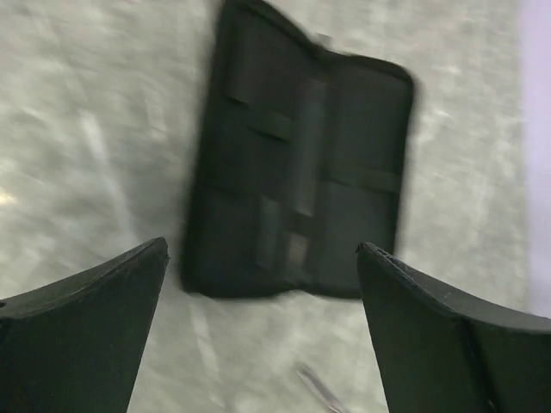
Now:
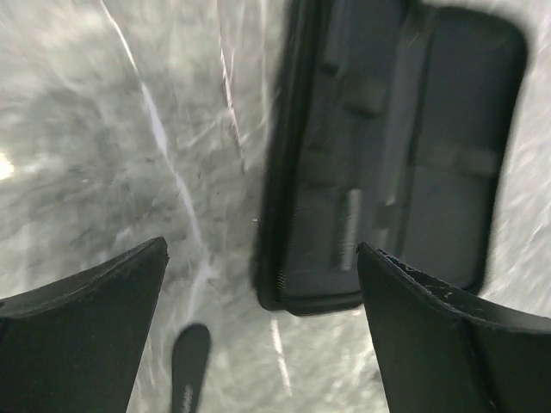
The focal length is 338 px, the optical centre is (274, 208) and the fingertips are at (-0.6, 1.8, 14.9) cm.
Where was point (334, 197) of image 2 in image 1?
[250, 205]
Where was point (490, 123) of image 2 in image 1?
[389, 149]
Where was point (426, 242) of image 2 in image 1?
[340, 246]
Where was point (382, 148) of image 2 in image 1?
[294, 167]
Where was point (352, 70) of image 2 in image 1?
[261, 104]
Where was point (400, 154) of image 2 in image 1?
[312, 172]
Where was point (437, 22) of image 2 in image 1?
[341, 69]
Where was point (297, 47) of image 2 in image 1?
[209, 87]
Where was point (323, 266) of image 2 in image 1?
[245, 261]
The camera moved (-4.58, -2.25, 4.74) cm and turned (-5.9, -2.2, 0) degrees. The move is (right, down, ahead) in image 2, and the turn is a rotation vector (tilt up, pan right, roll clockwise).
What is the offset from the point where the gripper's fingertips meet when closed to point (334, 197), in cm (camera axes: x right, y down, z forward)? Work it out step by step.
Match in image 1: (250, 205)
Lens distortion: small
With the camera's turn undone = (250, 205) rotated by (5.9, 2.2, 0) degrees = (263, 170)
Shift in x = 263 − 334 = -71 px
Pixels from centre = 263 − 274 = -11 px
Depth = (focal length × move right − pixels from centre × move ahead) ÷ shift = (338 × (-4.58) − (-11) × 4.74) ÷ (-71) = (-1548.04 − (-52.14)) ÷ (-71) = -1495.9 ÷ (-71) = 21.1 cm
Right of the camera = (x − centre x) × depth ÷ focal length = (334 − 274) × 21.1 ÷ 338 = 3.7 cm
Down from the camera = (y − centre y) × depth ÷ focal length = (197 − 208) × 21.1 ÷ 338 = -0.7 cm
Offset = (right, down, depth) − fingertips = (3.7, -0.7, 21.1) − (-0.6, 1.8, 14.9) = (4.3, -2.5, 6.2) cm
Between the fingers? no
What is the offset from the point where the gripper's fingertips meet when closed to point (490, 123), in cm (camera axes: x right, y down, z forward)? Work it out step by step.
Match in image 1: (389, 149)
Lens distortion: small
With the camera's turn undone = (389, 149) rotated by (5.9, 2.2, 0) degrees = (407, 111)
Shift in x = 407 − 490 = -83 px
Pixels from centre = 407 − 274 = 133 px
Depth = (focal length × move right − pixels from centre × move ahead) ÷ shift = (338 × (-4.58) − 133 × 4.74) ÷ (-83) = (-1548.04 − 630.42) ÷ (-83) = -2178.46 ÷ (-83) = 26.2 cm
Right of the camera ≈ 16.9 cm
Down from the camera ≈ -6.7 cm
Offset = (right, down, depth) − fingertips = (16.9, -6.7, 26.2) − (-0.6, 1.8, 14.9) = (17.5, -8.5, 11.3) cm
Between the fingers? no
